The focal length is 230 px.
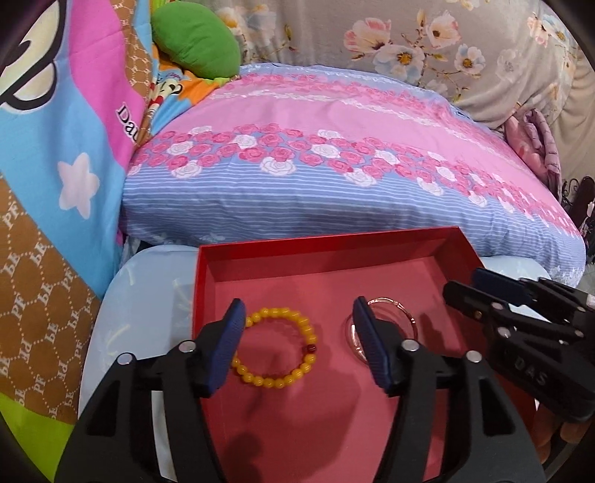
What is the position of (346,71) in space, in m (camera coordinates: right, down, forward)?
(0.194, -0.668, 0.702)

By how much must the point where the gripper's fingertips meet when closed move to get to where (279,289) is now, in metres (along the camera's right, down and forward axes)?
(-0.015, 0.005, 0.057)

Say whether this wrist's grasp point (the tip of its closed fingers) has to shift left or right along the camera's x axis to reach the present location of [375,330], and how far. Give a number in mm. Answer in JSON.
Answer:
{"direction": "right", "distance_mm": 33}

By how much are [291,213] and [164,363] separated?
182 millimetres

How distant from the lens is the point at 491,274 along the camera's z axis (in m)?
0.13

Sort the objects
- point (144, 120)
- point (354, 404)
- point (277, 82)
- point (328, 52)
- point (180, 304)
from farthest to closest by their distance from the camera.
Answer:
point (328, 52) → point (277, 82) → point (144, 120) → point (180, 304) → point (354, 404)

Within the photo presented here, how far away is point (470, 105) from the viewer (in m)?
0.69

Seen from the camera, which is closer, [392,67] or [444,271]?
[444,271]

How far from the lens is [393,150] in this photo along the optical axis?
308 mm

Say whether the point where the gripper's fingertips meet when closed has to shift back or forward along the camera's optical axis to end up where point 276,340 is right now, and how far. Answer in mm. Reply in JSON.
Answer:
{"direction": "forward", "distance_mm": 30}

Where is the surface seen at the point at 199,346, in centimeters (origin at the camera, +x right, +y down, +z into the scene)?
(-3.8, 4.1, 7.6)

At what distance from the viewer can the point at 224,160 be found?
24.3 cm

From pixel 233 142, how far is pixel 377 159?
0.19 m

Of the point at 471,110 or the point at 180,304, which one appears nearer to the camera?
the point at 180,304

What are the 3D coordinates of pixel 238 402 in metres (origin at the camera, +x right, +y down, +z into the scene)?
(-0.041, 0.112, 0.126)

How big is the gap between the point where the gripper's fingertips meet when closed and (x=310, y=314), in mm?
52

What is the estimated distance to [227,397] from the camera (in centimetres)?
12.8

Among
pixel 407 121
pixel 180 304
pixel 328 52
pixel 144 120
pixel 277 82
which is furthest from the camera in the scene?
pixel 328 52

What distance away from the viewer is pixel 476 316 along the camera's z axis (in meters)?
0.10

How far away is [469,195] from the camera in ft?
0.86

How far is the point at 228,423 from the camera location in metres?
0.12

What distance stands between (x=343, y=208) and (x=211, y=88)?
473 mm

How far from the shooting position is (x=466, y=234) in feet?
0.80

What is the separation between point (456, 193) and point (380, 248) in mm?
180

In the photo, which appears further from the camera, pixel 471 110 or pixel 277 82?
pixel 471 110

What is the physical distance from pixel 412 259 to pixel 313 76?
2.251 ft

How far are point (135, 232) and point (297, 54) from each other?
2.828ft
